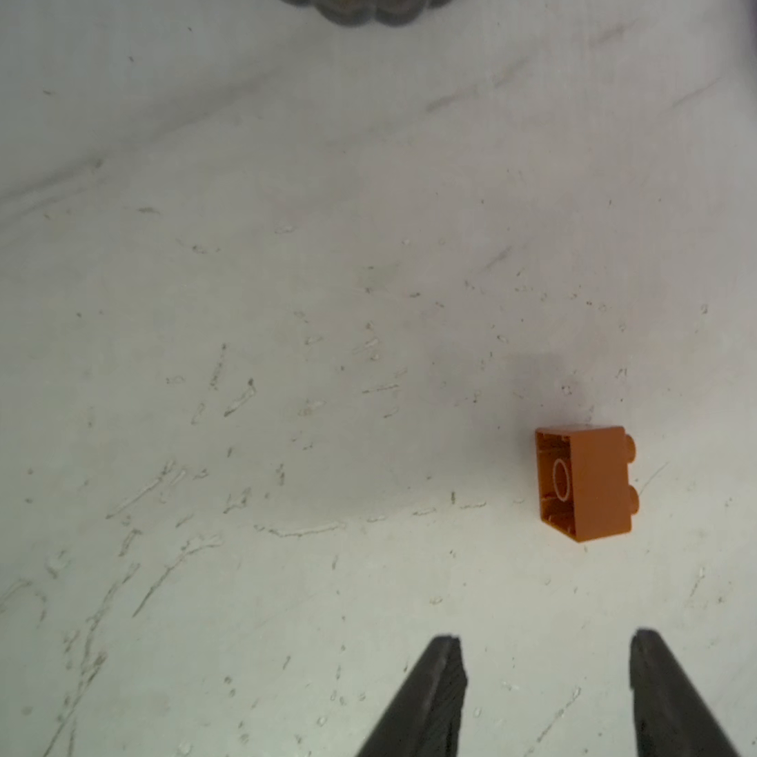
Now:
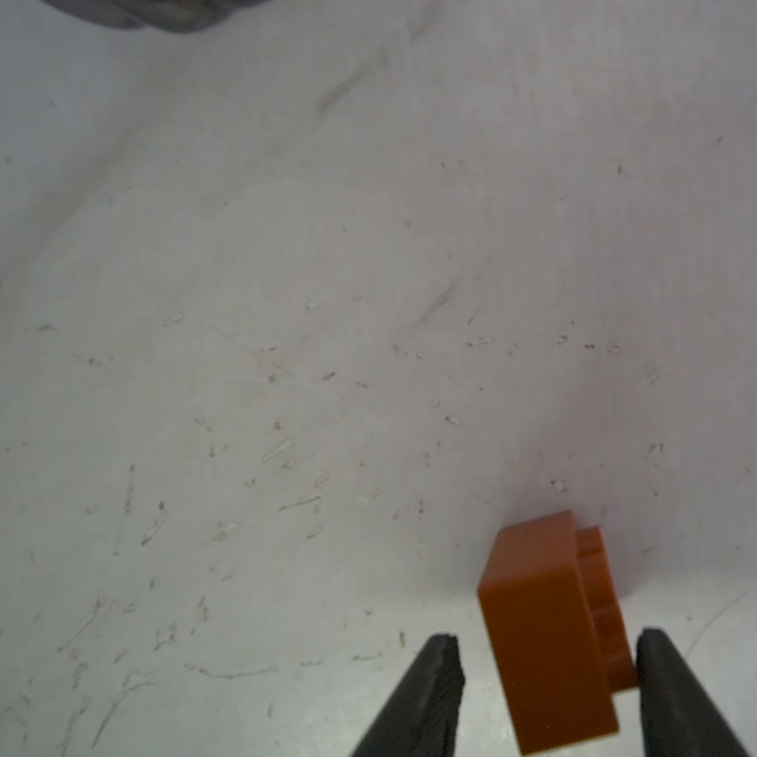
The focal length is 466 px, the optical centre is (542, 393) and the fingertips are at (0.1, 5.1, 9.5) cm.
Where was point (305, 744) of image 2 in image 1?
[363, 590]
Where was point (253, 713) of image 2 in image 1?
[318, 566]
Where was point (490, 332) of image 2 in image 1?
[530, 283]
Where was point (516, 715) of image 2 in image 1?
[575, 520]
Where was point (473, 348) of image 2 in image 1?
[518, 292]
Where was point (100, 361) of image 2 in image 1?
[205, 249]
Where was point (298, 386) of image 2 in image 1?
[389, 299]
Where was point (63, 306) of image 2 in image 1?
[172, 196]
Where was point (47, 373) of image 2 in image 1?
[143, 251]
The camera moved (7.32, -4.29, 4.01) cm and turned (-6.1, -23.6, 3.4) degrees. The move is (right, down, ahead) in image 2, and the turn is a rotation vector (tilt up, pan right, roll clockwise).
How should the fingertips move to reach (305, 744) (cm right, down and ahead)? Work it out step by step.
Same point in image 1: (363, 590)
Lens distortion: small
Without the rotation = (363, 590) rotated by (6.1, 23.6, -3.4) degrees = (575, 527)
Parallax in x = 575 - 305 = 270 px
Pixels from centre = 575 - 542 = 33 px
Depth = (focal length * move right - pixels from centre * move ahead) / parallax = (466 * 7.32 - 33 * 4.01) / 270 = (3411.12 - 132.33) / 270 = 3278.79 / 270 = 12.1 cm
Right of the camera ~ -6.2 cm
Down from the camera ~ 8.5 cm
Offset = (right, down, depth) - fingertips = (-6.2, 8.5, 12.1) - (0.1, 5.1, 9.5) = (-6.3, 3.4, 2.6) cm
Would the fingertips close on that exact spot? no
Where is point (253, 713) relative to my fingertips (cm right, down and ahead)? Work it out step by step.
Same point in image 1: (318, 566)
Lens distortion: small
Without the rotation = (318, 566) rotated by (6.1, 23.6, -3.4) degrees = (536, 504)
Parallax in x = 536 - 253 = 283 px
Pixels from centre = 536 - 542 = -6 px
Depth = (focal length * move right - pixels from centre * move ahead) / parallax = (466 * 7.32 - (-6) * 4.01) / 283 = (3411.12 - (-24.06)) / 283 = 3435.18 / 283 = 12.1 cm
Right of the camera ~ -7.5 cm
Down from the camera ~ 7.8 cm
Offset = (right, down, depth) - fingertips = (-7.5, 7.8, 12.1) - (0.1, 5.1, 9.5) = (-7.6, 2.7, 2.6) cm
Would the fingertips close on that exact spot? no
